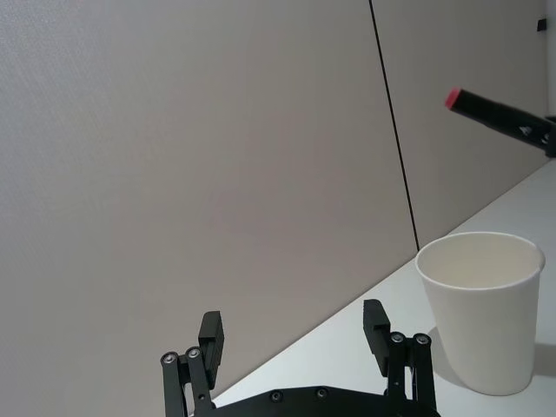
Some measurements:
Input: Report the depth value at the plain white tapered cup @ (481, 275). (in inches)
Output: 12.1 inches
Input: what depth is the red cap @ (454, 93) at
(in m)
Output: 0.216 metres
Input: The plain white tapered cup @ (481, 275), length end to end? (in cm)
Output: 13.2 centimetres
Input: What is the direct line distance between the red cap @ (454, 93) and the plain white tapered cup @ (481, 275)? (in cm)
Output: 17.7 centimetres
